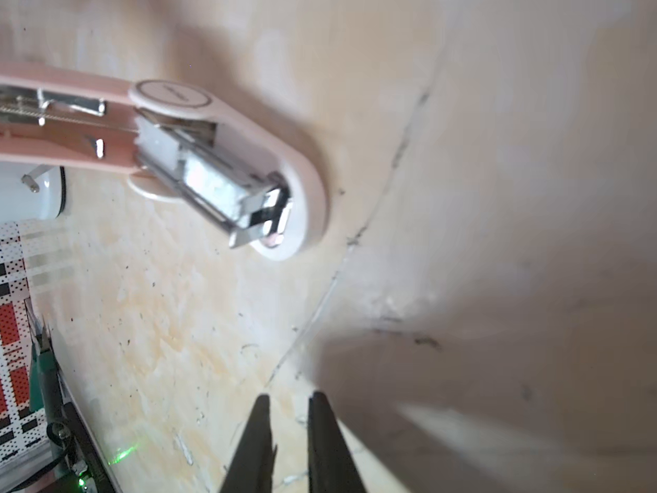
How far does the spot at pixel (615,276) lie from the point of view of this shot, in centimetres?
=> 5.7
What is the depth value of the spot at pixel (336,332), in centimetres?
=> 9.6
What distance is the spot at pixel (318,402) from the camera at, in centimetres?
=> 9.1
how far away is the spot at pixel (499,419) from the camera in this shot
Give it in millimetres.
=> 75
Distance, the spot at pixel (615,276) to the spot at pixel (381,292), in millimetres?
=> 40
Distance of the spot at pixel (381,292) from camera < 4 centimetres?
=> no
